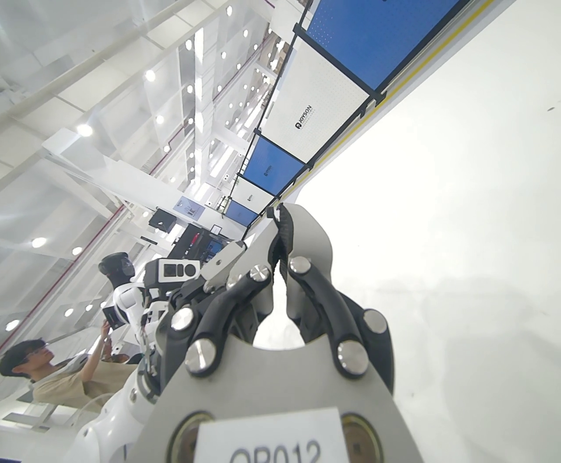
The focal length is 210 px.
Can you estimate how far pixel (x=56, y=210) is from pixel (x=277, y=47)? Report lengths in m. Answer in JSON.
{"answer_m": 7.04}
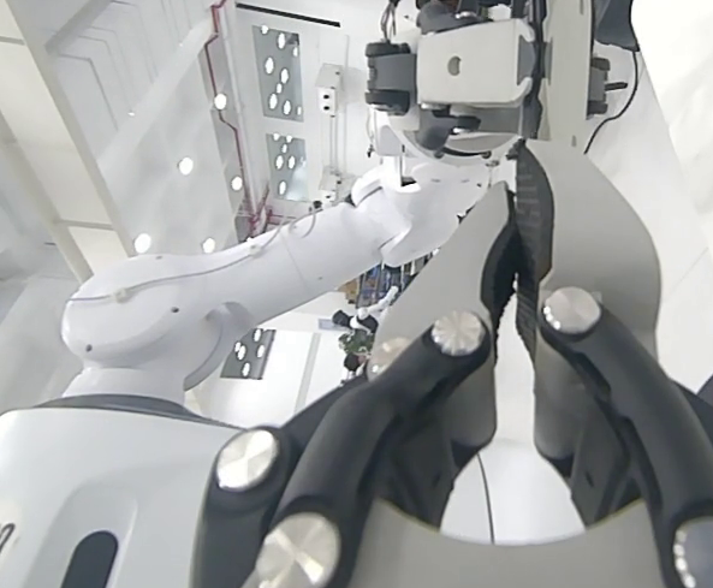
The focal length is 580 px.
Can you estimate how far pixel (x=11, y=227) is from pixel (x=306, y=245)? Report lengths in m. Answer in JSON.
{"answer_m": 5.35}
